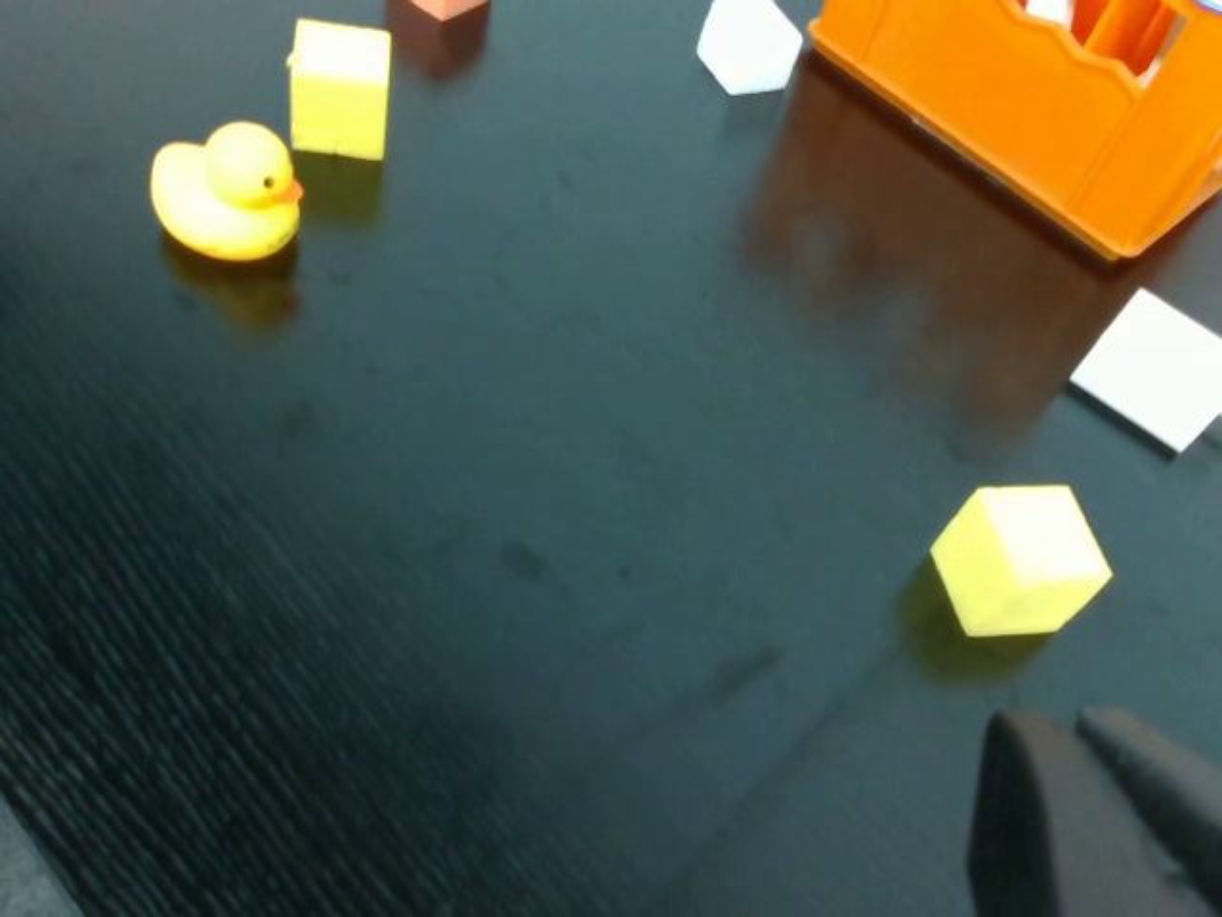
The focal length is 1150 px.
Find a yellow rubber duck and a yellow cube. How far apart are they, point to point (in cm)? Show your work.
Yellow rubber duck: at (226, 188), depth ≈ 39.3 cm
Yellow cube: at (1016, 554), depth ≈ 36.2 cm
Difference across the image ≈ 28.3 cm
Depth difference = 39.3 - 36.2 = 3.1 cm
Distance = √(difference across the image² + depth difference²) = √(28.3² + 3.1²) = 28.5 cm
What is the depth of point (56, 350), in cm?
37.1
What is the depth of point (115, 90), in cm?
45.0
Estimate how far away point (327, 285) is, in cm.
41.4
